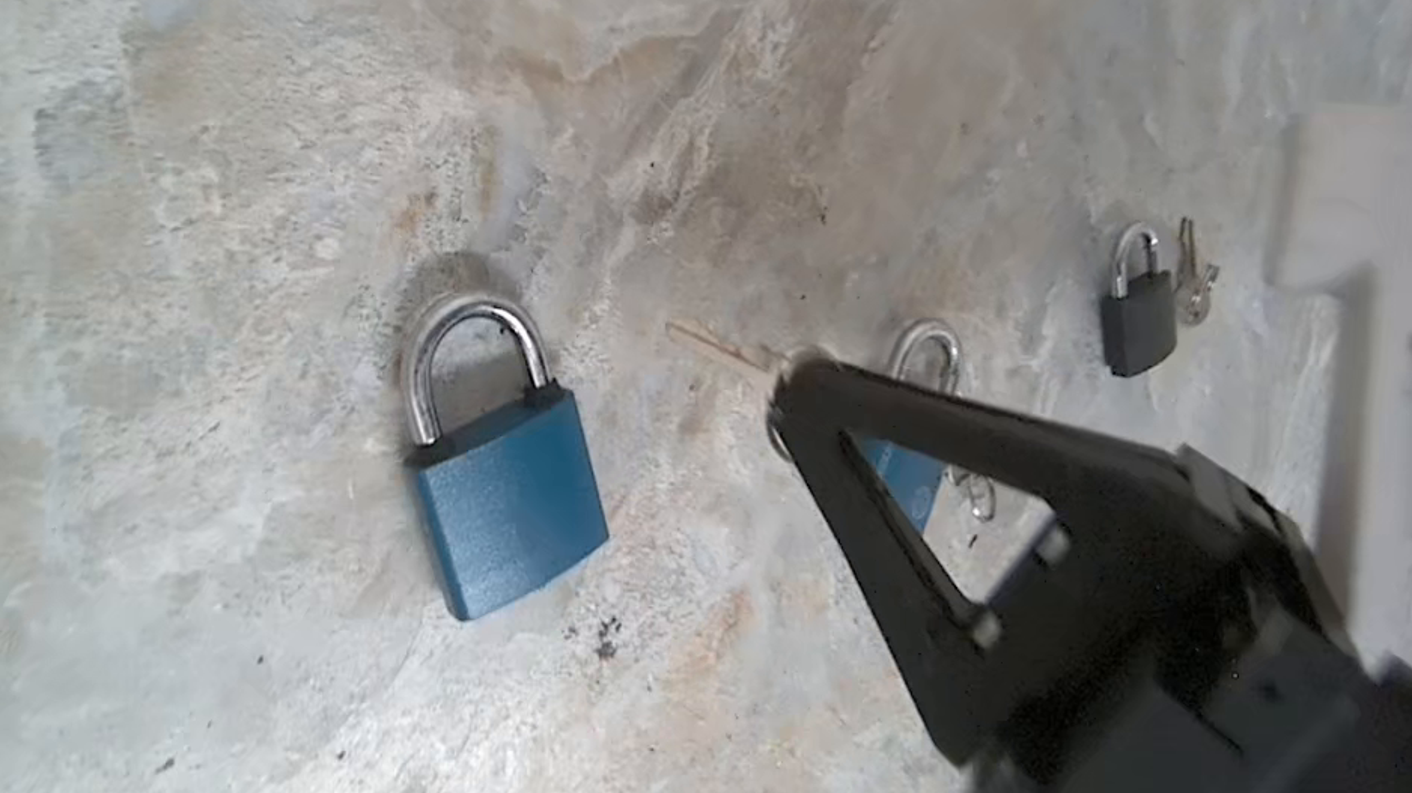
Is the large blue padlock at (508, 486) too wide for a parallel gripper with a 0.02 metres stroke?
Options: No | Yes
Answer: Yes
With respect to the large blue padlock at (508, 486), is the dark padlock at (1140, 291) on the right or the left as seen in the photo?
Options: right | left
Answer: right
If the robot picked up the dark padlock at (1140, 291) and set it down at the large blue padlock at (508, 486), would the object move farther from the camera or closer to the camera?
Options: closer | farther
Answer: closer
